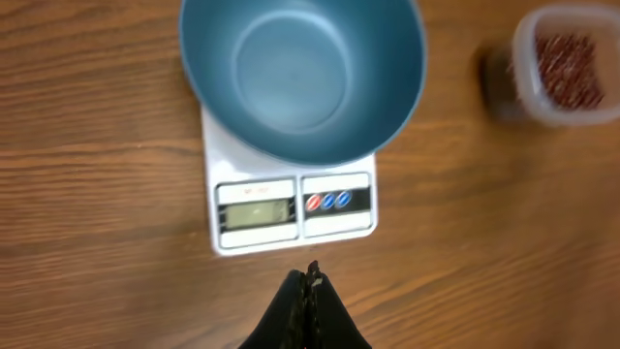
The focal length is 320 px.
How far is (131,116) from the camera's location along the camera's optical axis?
0.262m

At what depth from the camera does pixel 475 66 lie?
1.203 ft

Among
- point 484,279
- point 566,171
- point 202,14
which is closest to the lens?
point 202,14

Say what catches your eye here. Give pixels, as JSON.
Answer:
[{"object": "clear plastic tub", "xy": [532, 101]}]

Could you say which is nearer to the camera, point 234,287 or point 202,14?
point 202,14

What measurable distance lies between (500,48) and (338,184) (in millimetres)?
236

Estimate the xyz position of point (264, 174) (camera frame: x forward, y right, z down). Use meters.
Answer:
(0.269, -0.040, -0.001)

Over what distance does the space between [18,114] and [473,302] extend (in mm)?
459

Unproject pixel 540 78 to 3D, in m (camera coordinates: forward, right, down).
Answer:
(0.296, 0.217, -0.092)

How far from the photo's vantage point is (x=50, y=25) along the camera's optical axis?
25.0cm

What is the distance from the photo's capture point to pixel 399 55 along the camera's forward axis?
0.793 ft

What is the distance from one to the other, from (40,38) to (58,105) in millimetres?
55

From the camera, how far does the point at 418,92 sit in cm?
22.1

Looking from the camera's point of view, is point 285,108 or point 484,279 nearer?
point 285,108

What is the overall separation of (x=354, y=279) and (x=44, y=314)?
0.256m

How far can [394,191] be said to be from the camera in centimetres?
32.7

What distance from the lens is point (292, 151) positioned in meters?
0.240

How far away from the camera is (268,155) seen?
191 millimetres
